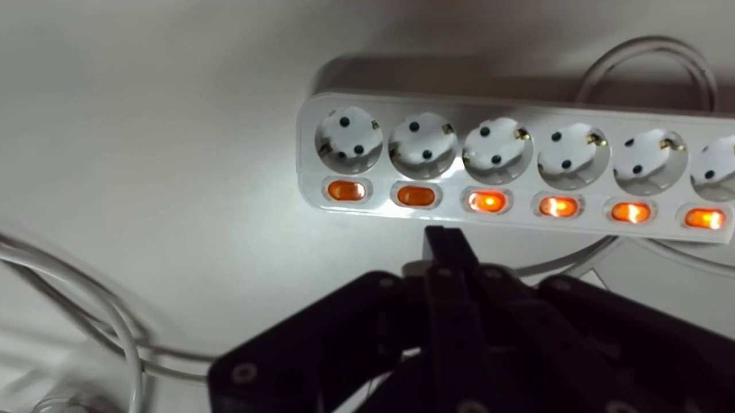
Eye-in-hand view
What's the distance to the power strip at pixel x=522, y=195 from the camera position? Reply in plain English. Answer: Along the camera's viewing axis, the power strip at pixel x=522, y=195 is 24.9 cm out.
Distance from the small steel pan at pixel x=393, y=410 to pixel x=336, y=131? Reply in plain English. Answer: I don't see a small steel pan.
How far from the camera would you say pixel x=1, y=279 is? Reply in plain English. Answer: From the lens, pixel x=1, y=279 is about 32.3 cm away.
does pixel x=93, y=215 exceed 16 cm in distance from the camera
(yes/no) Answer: Yes.
